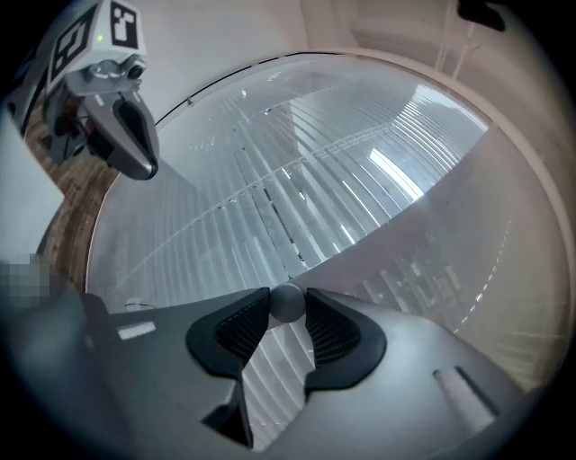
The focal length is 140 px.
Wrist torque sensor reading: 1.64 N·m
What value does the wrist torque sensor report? 1.64 N·m
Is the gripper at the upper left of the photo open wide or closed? The gripper at the upper left appears to be closed or nearly closed.
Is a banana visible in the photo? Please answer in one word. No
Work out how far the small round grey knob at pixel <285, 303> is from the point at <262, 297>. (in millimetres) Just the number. 22
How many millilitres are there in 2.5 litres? 2,500 millilitres
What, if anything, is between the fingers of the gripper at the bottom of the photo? A small, round grey object is between the gripper's fingertips.
